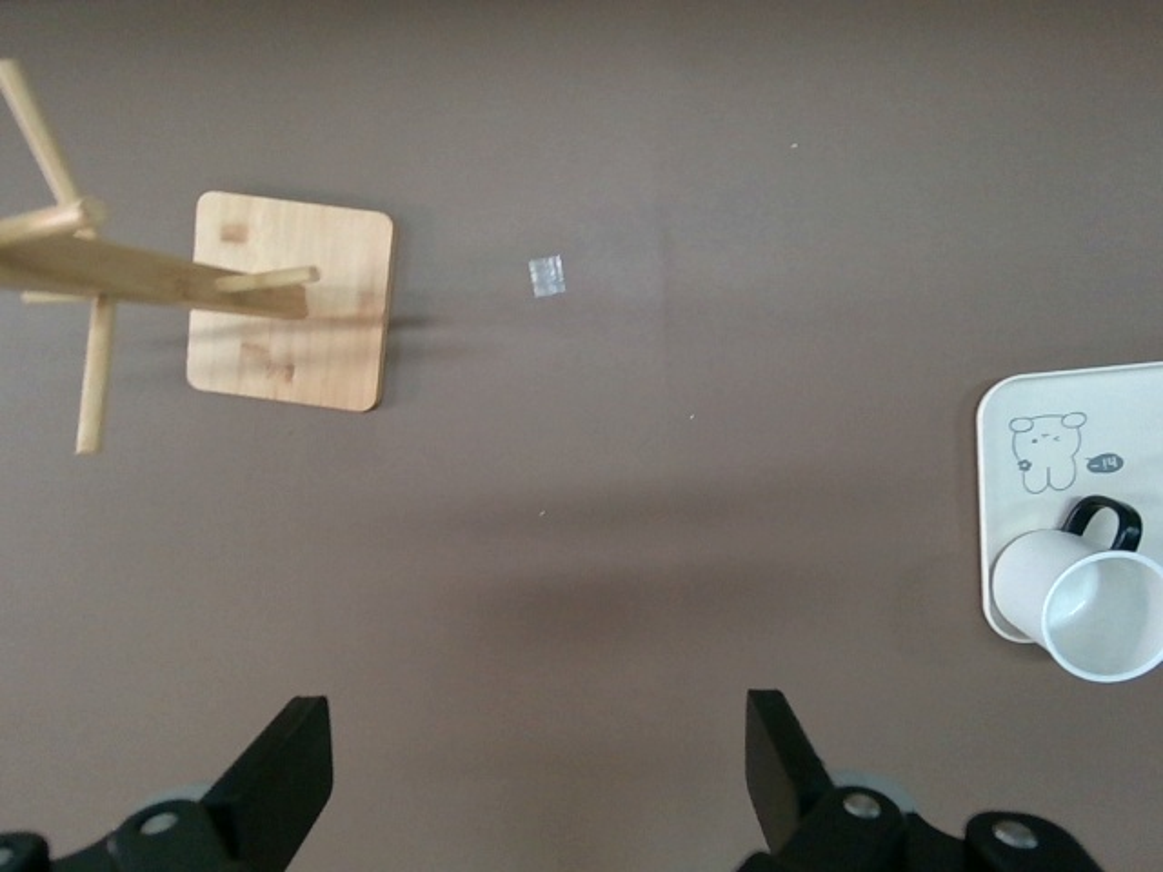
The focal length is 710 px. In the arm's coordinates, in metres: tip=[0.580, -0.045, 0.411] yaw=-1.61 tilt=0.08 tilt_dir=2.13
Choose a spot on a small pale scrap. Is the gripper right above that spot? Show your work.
Small pale scrap: at (547, 277)
Going straight down, the gripper lands at: (606, 453)
Gap right in the image: about -0.045 m
Gap up in the image: about 0.142 m
Image right, in the arm's axes = (cos(yaw), sin(yaw)) = (cos(-1.61), sin(-1.61)) = (-0.039, -0.999)
Image up, in the arm's axes = (-sin(yaw), cos(yaw)) = (0.999, -0.039)
Move = gap right * image right + gap up * image up = -0.045 * (-0.039, -0.999) + 0.142 * (0.999, -0.039) = (0.144, 0.039) m
Goal = tip + move = (0.580, -0.045) + (0.144, 0.039) = (0.724, -0.006) m
Distance to move = sqrt(0.144^2 + 0.039^2) = 0.149 m
Lined up (within 0.02 m)? 0.149 >= 0.02, so no
